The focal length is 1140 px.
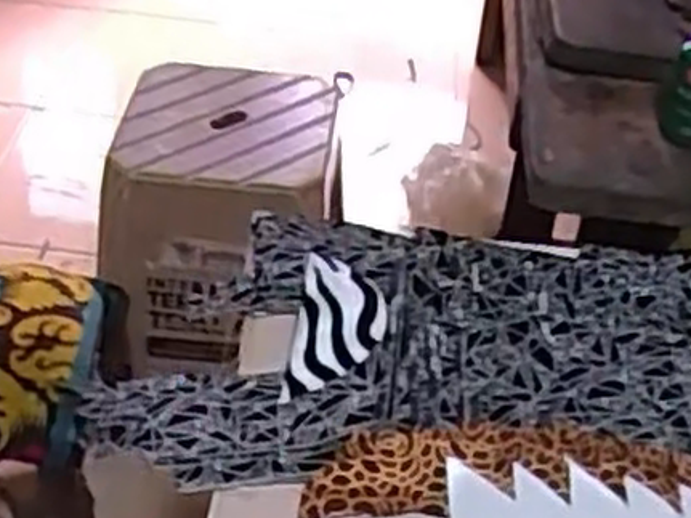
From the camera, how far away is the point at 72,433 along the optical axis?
1200 millimetres

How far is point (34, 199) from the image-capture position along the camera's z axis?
2.07 m

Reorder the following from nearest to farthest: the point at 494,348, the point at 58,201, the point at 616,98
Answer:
the point at 494,348 < the point at 616,98 < the point at 58,201

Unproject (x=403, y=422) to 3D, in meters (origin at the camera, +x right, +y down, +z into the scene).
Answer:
(0.031, 0.089, 0.627)

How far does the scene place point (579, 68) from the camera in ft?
3.26

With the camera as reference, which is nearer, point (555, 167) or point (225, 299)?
point (225, 299)

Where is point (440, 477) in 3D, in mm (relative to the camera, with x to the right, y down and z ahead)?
(50, 115, 610)

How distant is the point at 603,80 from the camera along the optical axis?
0.99 meters

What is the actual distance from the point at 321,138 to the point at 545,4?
53.0cm

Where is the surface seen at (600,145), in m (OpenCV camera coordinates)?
(0.201, -0.090, 0.897)

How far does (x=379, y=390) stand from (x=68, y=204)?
1522 mm

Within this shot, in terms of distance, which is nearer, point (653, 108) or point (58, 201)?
point (653, 108)

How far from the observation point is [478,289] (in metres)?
0.72

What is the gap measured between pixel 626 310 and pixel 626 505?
0.490 ft

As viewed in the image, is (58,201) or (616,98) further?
(58,201)

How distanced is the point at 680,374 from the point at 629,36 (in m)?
0.41

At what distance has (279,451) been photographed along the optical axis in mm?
613

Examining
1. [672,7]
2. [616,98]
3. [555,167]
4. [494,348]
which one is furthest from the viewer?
[672,7]

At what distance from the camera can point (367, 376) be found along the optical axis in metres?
0.64

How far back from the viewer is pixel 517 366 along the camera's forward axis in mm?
675

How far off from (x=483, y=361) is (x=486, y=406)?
0.03 metres

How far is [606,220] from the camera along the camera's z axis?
34.27 inches

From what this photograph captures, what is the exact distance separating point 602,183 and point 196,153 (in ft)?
2.40
